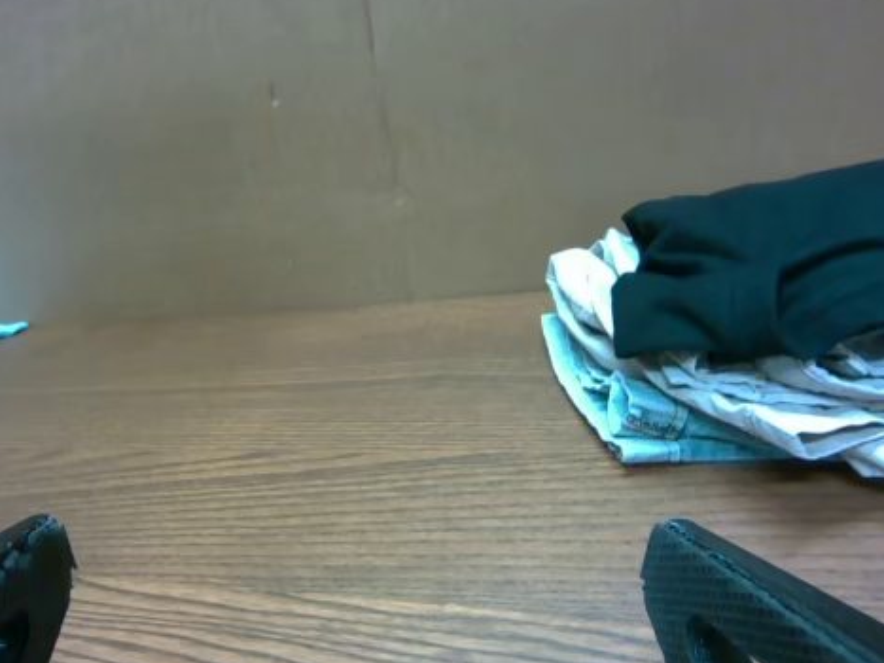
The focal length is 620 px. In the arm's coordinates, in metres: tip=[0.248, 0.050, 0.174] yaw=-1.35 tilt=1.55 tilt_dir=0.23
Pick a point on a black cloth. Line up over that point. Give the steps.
Black cloth: pixel (797, 262)
Where the gripper would land: below the picture
Gap right in the picture: about 0.209 m
Gap up in the picture: about 0.219 m
Picture right, in the arm's axes = (cos(yaw), sin(yaw)) = (cos(-1.35), sin(-1.35)) = (0.219, -0.976)
Picture up, in the arm's axes = (-sin(yaw), cos(yaw)) = (0.976, 0.219)
Move = gap right * picture right + gap up * picture up = 0.209 * (0.219, -0.976) + 0.219 * (0.976, 0.219) = (0.260, -0.156) m
New position = tip + move = (0.248, 0.050) + (0.260, -0.156) = (0.508, -0.106) m
Length of the move = sqrt(0.260^2 + (-0.156)^2) = 0.303 m
Lined up to begin with (within 0.02 m)? 0.303 >= 0.02, so no
